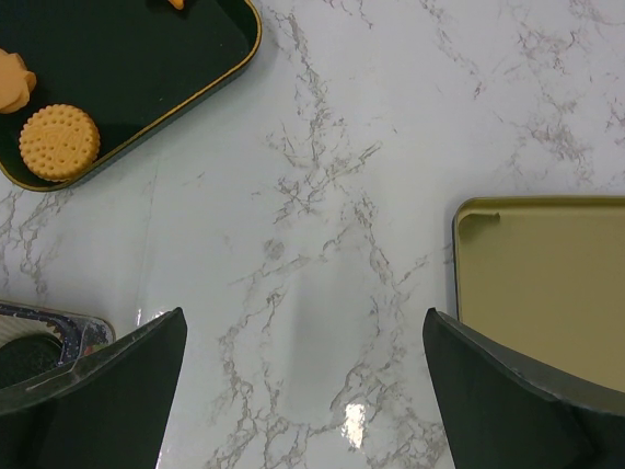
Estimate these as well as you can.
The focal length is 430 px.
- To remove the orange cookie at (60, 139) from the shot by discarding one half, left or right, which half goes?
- left
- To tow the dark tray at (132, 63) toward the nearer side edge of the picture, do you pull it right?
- no
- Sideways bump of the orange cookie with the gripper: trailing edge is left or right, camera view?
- right
